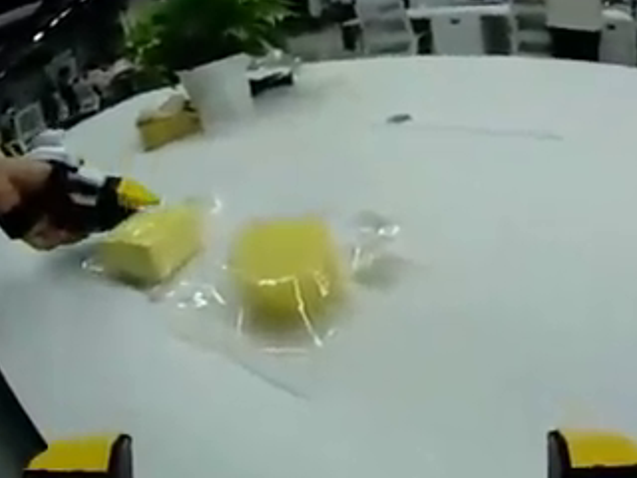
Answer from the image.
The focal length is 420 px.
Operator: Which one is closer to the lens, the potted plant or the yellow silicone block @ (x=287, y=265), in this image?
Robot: The yellow silicone block, it seems.
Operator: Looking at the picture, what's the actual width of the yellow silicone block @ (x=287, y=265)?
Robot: roughly 75 mm
